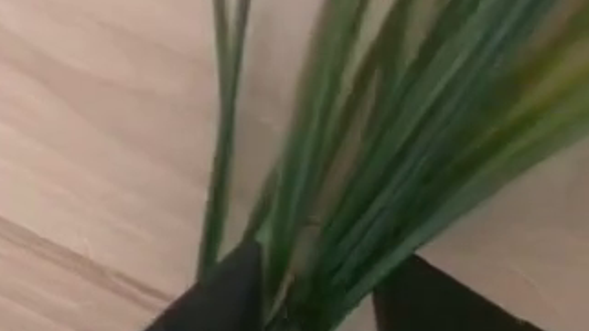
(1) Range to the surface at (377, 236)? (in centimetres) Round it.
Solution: 11cm
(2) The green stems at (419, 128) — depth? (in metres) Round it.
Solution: 0.11m
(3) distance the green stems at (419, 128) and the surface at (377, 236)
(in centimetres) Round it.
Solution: 2cm
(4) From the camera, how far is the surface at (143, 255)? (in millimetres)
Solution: 119mm
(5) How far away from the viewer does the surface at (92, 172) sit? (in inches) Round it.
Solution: 5in
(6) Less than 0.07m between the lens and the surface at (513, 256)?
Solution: no
